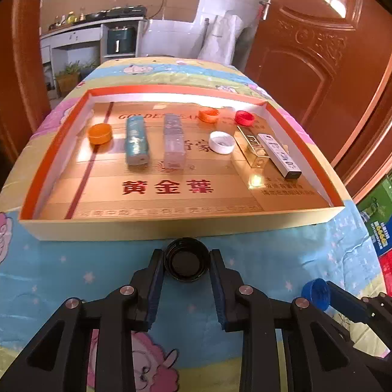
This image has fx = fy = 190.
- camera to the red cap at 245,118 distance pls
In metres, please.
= 0.271
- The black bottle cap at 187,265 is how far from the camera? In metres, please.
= 0.119
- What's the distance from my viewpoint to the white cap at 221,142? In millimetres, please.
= 203
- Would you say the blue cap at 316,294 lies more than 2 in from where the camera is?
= Yes.
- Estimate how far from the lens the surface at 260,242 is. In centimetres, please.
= 14.9
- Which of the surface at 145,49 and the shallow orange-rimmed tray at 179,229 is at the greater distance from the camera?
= surface at 145,49
